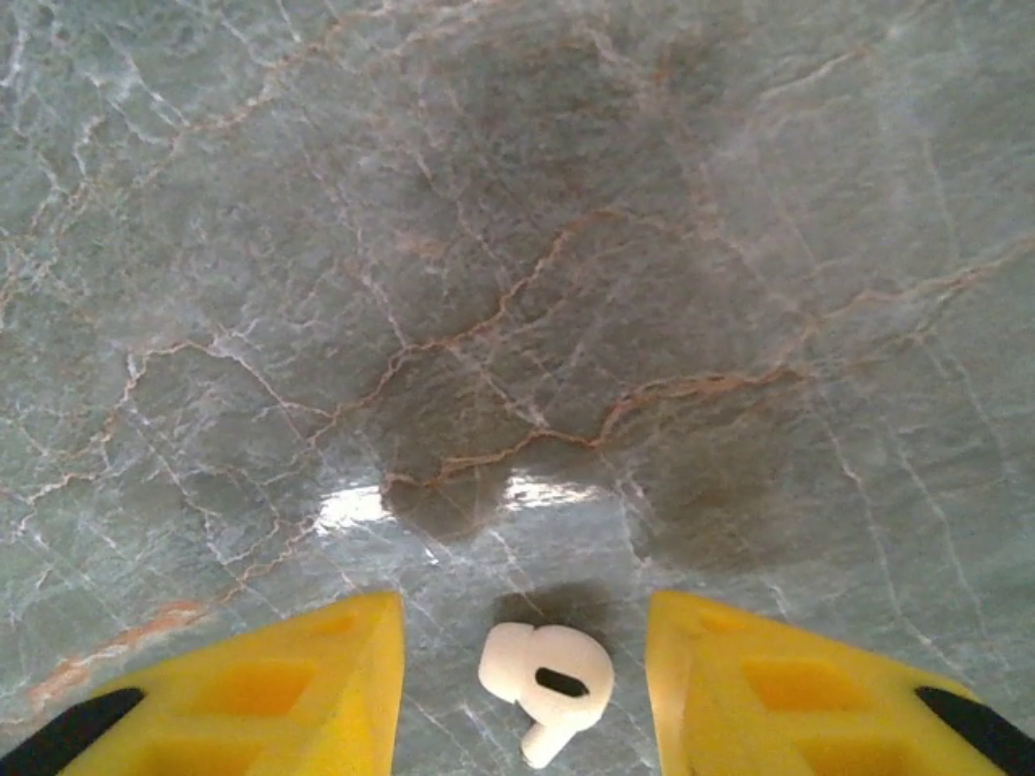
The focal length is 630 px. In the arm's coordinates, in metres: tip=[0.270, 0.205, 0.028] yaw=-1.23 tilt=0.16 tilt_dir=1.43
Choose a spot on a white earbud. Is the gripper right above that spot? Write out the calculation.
White earbud: at (552, 670)
Spot straight below the gripper: (537, 566)
Gap right in the image ≈ 0.004 m
Gap up in the image ≈ -0.012 m
Image right, in the arm's axes = (cos(yaw), sin(yaw)) = (cos(-1.23), sin(-1.23)) = (0.334, -0.942)
Image up, in the arm's axes = (-sin(yaw), cos(yaw)) = (0.942, 0.334)
Move = gap right · image right + gap up · image up = 0.004 · (0.334, -0.942) + (-0.012) · (0.942, 0.334) = (-0.010, -0.008) m
Goal = tip + move = (0.270, 0.205) + (-0.010, -0.008) = (0.260, 0.197) m
Distance to move = √((-0.010)² + (-0.008)²) = 0.013 m
Lined up (within 0.02 m)? 0.013 < 0.02, so yes
